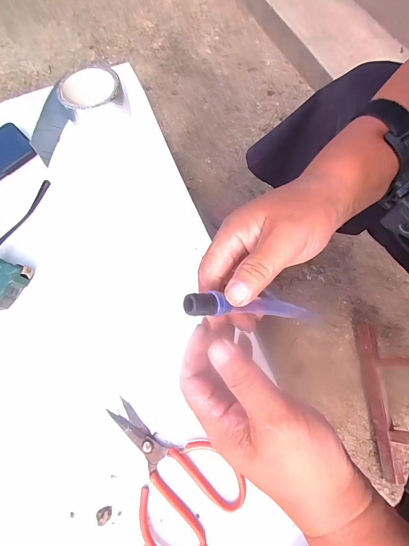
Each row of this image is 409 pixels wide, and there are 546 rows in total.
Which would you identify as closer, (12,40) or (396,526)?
(396,526)

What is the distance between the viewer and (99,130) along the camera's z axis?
1.496 feet

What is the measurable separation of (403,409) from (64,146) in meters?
0.839

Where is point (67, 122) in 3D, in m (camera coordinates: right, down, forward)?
(-0.215, -0.235, 0.440)

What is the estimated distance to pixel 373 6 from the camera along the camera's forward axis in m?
0.907

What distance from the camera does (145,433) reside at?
294 mm

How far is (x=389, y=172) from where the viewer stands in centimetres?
22.7

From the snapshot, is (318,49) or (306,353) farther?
(318,49)

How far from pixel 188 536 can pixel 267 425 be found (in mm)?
203

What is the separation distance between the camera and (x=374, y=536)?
15.2cm

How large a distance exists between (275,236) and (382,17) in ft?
3.779

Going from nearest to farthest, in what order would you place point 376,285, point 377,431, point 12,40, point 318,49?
point 377,431
point 376,285
point 318,49
point 12,40

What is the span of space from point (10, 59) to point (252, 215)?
138.8 cm

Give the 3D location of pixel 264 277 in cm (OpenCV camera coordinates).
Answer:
(4.1, 0.3, 19.4)

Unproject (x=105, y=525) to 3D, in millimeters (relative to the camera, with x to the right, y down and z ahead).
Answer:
(-96, 245, 273)

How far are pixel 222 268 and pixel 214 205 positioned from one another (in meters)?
0.618

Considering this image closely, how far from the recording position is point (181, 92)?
965mm

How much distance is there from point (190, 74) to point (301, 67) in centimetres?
38.0

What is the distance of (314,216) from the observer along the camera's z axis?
0.196 m

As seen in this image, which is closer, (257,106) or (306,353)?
(306,353)

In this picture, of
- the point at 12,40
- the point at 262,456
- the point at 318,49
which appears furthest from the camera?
the point at 12,40

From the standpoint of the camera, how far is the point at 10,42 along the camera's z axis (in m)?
1.094

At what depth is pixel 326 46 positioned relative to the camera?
0.911 meters
